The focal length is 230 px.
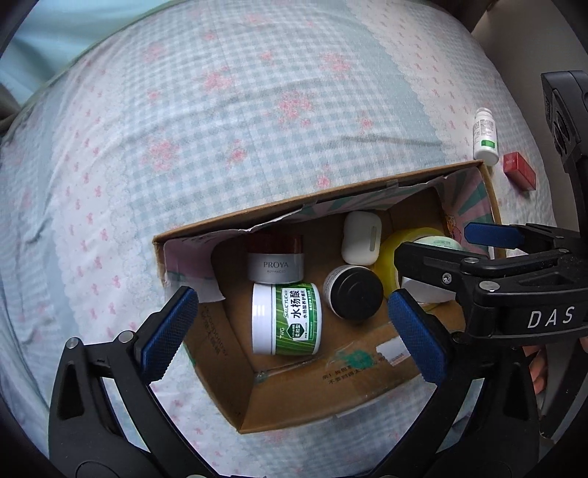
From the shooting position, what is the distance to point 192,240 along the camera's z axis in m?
0.15

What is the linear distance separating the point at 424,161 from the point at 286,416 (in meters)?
0.33

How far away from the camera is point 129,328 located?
0.20 metres

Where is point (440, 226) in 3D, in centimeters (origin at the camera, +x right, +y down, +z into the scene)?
(19.1, 0.2, 25.1)

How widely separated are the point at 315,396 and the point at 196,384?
152 millimetres

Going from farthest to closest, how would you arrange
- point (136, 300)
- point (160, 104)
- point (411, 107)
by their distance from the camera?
point (411, 107)
point (160, 104)
point (136, 300)

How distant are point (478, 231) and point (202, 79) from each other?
1.143ft

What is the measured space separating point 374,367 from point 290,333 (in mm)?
89

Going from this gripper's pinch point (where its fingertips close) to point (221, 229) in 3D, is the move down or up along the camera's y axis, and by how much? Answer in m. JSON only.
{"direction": "up", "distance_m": 0.032}

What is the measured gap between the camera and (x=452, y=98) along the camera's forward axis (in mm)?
278

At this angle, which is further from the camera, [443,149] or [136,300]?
[443,149]

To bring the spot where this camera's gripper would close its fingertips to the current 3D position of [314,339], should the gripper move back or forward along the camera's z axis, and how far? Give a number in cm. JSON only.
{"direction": "forward", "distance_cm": 3.1}

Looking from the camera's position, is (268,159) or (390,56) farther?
(390,56)

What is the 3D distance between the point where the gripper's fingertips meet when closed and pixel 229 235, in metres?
0.07

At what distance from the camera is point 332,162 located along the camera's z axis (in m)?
0.24

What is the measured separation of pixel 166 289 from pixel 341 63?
13.17 inches

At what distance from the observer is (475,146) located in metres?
0.27

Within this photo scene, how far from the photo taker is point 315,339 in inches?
6.37

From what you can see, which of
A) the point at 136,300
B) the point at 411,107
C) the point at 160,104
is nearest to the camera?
the point at 136,300

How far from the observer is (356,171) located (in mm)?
247

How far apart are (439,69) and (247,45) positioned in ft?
1.13

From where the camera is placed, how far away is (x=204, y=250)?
185 millimetres

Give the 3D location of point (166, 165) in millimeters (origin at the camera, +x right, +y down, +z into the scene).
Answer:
(-145, -68, 222)

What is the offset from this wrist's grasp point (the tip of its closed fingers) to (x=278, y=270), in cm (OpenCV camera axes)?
(-1.2, 0.2, 5.0)

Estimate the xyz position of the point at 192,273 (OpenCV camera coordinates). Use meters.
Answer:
(-0.079, 0.037, 0.160)

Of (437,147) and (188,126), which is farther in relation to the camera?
(437,147)

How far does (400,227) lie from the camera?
244 mm
